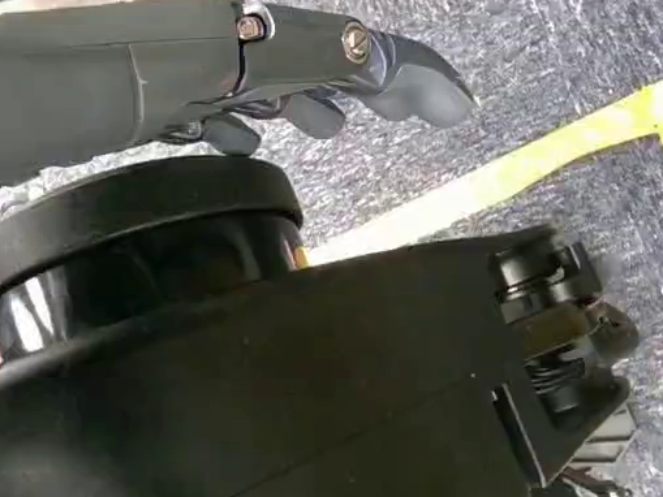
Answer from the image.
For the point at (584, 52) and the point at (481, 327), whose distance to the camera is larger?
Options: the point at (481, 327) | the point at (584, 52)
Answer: the point at (584, 52)
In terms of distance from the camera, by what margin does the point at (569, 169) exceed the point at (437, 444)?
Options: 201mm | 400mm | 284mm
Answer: 201mm
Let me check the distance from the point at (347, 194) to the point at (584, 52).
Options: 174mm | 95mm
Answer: 174mm
